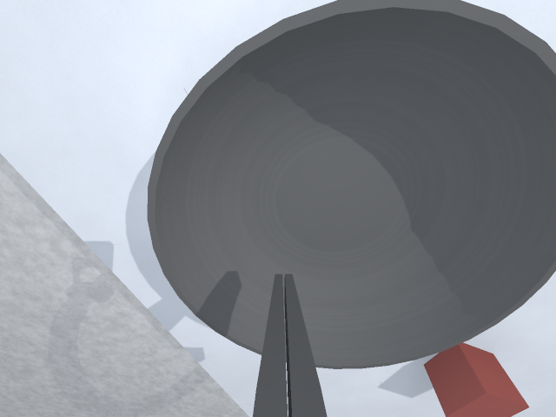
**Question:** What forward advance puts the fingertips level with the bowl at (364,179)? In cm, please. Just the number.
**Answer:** 4.4

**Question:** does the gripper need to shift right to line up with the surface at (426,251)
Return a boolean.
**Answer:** True

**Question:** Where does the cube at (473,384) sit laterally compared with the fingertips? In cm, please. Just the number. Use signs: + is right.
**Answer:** 13.1

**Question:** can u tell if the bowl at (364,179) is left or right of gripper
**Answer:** right

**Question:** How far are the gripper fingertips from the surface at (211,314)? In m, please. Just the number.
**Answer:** 0.050

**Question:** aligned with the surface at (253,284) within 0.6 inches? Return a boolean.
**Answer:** False

